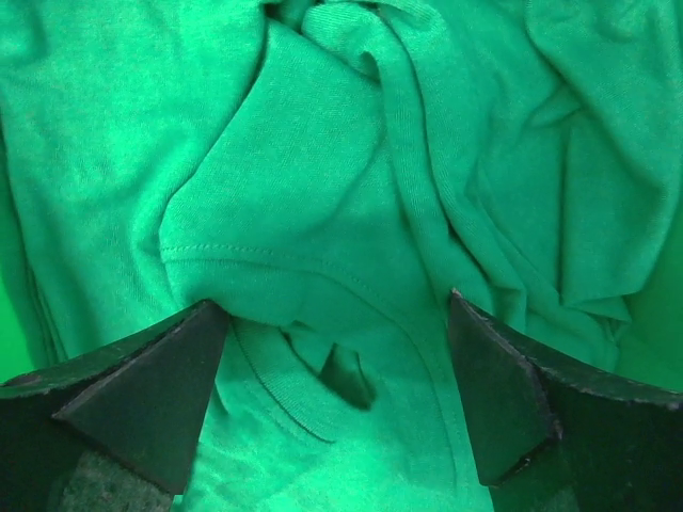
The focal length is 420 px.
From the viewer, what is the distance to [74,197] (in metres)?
0.135

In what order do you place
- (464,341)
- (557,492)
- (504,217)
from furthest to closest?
(504,217) → (464,341) → (557,492)

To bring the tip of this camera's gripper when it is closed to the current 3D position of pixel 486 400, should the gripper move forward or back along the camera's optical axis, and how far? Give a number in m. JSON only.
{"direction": "back", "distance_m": 0.043}

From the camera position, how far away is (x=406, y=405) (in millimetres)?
158

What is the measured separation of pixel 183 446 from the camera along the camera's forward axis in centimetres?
11.1

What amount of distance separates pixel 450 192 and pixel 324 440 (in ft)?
0.339

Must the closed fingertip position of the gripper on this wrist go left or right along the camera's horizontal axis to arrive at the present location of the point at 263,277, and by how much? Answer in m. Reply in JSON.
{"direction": "left", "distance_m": 0.023}

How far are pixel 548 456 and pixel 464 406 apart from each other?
0.054 metres

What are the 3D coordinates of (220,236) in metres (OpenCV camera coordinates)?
(-0.041, -0.006, 0.132)

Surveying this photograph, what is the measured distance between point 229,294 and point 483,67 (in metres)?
0.111

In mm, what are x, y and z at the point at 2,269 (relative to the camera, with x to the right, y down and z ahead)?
(-114, 5, 136)

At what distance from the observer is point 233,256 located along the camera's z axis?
5.26 inches

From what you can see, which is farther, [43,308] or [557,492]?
[43,308]

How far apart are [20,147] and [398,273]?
129mm

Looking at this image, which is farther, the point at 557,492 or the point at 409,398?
the point at 409,398

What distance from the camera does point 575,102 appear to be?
14.3 centimetres

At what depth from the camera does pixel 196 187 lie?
0.132 m

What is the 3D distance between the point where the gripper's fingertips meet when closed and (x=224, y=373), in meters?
0.047

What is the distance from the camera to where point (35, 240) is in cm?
13.7

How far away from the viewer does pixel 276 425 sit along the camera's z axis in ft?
0.511

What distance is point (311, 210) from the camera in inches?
5.31

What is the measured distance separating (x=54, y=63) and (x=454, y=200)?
0.133 metres

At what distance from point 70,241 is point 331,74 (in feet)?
0.336

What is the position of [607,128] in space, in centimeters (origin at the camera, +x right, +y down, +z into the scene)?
(8.6, -4.2, 13.9)

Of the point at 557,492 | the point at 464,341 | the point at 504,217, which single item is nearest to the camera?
the point at 557,492

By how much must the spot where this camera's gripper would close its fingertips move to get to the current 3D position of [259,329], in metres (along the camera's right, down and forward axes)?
(-0.027, 0.009, 0.003)

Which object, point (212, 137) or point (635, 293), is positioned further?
point (635, 293)
